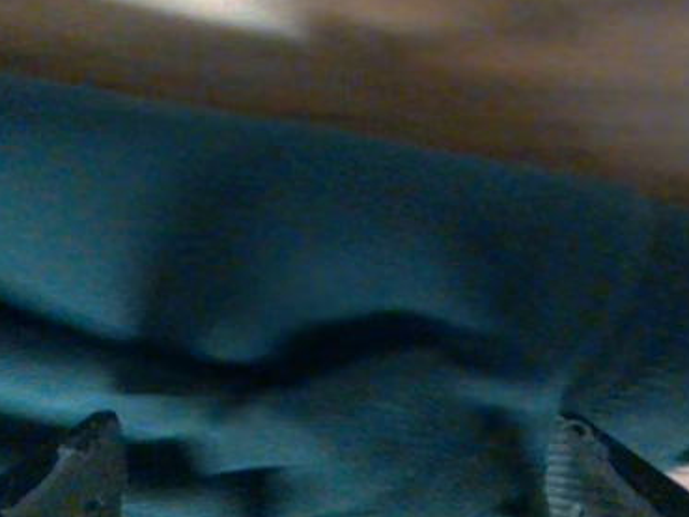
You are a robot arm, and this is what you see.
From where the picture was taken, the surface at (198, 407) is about 113 mm away.
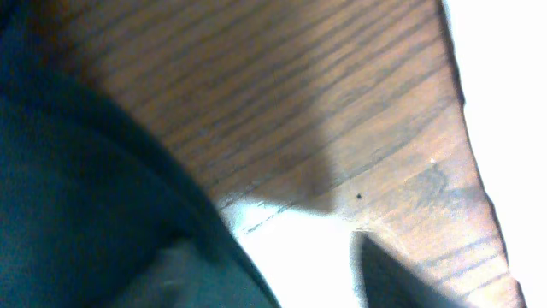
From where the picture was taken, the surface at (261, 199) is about 100 mm away.
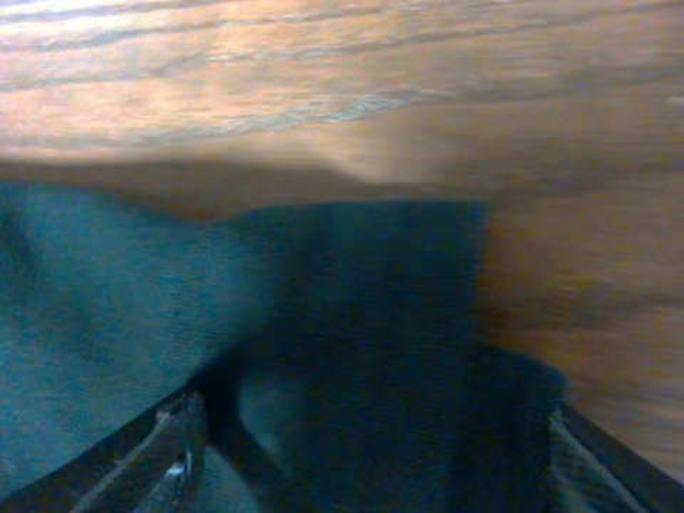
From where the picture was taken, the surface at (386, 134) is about 102 mm away.
